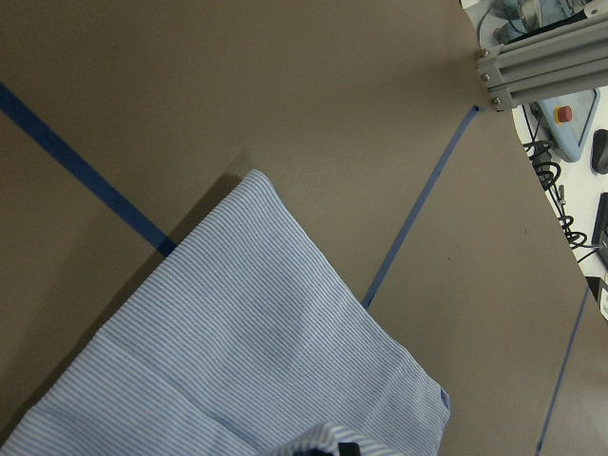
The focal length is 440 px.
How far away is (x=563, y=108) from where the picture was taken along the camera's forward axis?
79.4 centimetres

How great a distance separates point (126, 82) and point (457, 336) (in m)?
0.38

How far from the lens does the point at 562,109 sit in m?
0.79

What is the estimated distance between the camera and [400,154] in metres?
0.41

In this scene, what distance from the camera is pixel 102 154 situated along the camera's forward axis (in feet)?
0.81

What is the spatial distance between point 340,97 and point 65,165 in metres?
0.22

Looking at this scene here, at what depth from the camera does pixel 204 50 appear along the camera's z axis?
0.29 meters

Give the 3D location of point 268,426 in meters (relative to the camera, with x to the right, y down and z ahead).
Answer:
(-0.025, 0.135, 0.306)

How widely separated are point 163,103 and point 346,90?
161mm

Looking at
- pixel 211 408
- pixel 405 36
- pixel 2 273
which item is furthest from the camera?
pixel 405 36

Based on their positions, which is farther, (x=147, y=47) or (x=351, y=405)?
(x=351, y=405)

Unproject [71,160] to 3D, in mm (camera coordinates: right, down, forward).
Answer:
(-124, -38, 236)

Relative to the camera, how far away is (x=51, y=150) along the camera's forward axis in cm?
23.0

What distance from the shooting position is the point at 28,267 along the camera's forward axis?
222 millimetres

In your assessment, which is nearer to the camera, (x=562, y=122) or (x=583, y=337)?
(x=583, y=337)

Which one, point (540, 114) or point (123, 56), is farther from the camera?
point (540, 114)

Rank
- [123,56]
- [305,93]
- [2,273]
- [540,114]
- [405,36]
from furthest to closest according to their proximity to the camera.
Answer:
[540,114] → [405,36] → [305,93] → [123,56] → [2,273]

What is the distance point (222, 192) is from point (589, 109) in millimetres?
916

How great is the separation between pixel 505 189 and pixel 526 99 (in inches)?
4.27

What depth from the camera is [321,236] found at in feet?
1.12

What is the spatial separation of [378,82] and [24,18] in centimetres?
27.0

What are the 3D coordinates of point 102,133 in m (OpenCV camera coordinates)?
(-0.112, -0.054, 0.245)

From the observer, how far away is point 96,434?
0.780 ft
